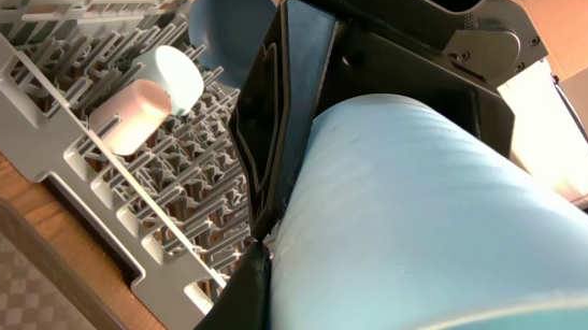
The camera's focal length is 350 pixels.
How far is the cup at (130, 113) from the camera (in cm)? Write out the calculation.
Actual span: about 6.4 cm
Endpoints: (113, 96), (151, 134)
Span in pixels = sqrt((151 - 113)^2 + (134 - 96)^2) = 54 px
Distance from the camera = focal length * actual span / span in pixels = 350 * 6.4 / 54 = 41.5 cm
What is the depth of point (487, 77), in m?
0.21
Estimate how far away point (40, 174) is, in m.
0.36
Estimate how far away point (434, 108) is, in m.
0.15
